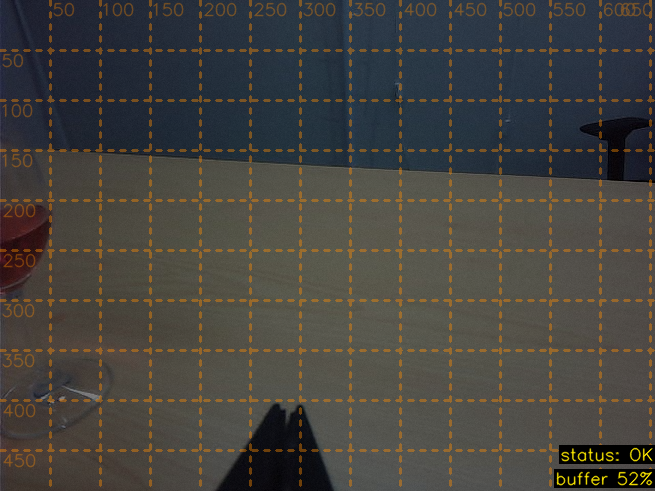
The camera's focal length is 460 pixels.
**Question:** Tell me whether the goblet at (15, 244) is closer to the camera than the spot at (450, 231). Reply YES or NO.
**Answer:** YES.

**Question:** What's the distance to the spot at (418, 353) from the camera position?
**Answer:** 14.2 inches.

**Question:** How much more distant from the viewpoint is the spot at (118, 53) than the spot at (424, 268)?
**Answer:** 79.4 inches.

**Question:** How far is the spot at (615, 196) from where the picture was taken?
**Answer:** 24.9 inches.

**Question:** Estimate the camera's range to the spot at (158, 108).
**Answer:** 101.3 inches.

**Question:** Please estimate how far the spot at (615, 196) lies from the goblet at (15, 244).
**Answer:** 26.5 inches.

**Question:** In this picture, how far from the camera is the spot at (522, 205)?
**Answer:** 24.2 inches.

